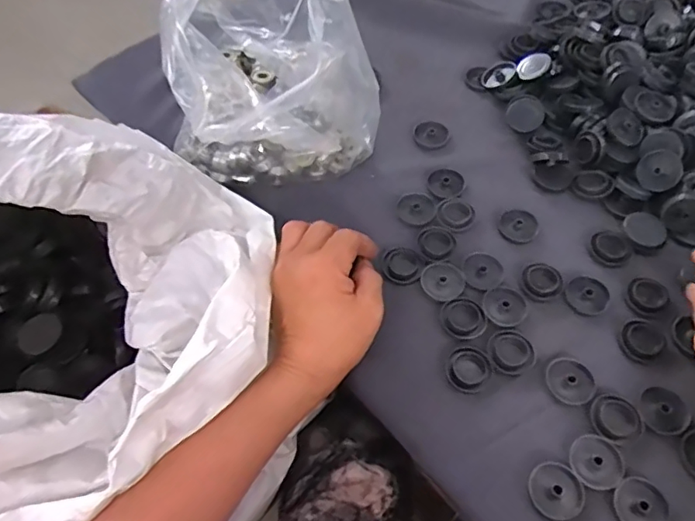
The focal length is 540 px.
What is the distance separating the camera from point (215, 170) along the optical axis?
0.472 meters

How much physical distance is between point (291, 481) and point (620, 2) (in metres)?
0.567

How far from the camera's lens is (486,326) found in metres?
0.406

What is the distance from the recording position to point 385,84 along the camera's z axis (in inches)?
21.60

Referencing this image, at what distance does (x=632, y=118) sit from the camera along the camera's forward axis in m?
0.478

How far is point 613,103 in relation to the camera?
49.9 cm

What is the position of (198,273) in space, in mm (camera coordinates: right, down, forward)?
(-107, 9, 391)

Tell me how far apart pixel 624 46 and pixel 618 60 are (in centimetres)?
2.3

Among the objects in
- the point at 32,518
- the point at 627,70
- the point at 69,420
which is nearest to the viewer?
the point at 32,518

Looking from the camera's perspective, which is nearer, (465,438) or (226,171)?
(465,438)

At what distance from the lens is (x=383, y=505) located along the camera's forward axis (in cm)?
39.1

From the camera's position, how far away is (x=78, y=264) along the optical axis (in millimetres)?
455

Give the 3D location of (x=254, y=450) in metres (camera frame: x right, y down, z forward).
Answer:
(-0.059, 0.120, 0.344)

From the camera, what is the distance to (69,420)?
330 mm

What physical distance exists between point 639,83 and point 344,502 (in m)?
0.446

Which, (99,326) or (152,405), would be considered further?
(99,326)

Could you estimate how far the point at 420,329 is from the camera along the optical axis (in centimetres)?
40.6

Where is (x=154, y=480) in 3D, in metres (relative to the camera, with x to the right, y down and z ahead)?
(-0.112, 0.128, 0.315)

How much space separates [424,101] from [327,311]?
0.927 ft

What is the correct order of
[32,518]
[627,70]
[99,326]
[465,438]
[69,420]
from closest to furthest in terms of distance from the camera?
1. [32,518]
2. [69,420]
3. [465,438]
4. [99,326]
5. [627,70]

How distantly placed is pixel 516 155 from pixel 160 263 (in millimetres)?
324

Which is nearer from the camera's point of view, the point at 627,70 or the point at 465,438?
the point at 465,438

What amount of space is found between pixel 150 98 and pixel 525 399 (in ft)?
1.467
